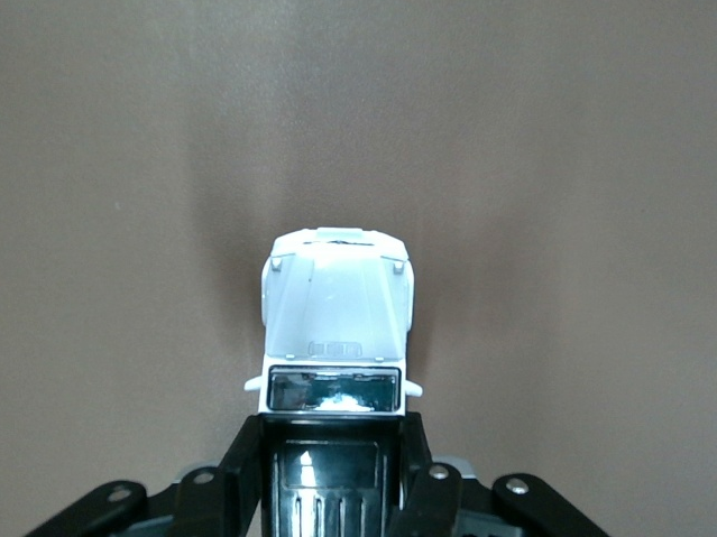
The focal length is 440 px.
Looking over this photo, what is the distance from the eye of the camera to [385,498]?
13.2 centimetres

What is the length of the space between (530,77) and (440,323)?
96 millimetres

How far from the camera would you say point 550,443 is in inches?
7.22

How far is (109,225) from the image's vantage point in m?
0.16

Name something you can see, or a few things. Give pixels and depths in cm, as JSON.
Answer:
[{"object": "tiny white jeep toy", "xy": [337, 324], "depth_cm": 13.5}]

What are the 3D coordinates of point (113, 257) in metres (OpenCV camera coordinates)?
(-0.091, -0.004, 0.161)

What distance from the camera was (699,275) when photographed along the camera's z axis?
17.2 cm

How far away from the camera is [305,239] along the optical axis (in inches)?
5.33

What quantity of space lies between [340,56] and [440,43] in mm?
35

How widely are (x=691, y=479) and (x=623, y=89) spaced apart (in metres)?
0.17

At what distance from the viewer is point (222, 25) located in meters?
0.15

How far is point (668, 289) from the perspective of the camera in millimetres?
173

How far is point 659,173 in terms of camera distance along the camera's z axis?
164mm

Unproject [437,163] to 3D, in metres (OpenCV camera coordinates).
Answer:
(0.029, -0.039, 0.160)

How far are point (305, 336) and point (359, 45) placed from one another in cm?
10.2

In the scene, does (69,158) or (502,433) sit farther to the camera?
(502,433)

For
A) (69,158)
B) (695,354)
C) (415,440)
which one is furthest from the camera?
(695,354)
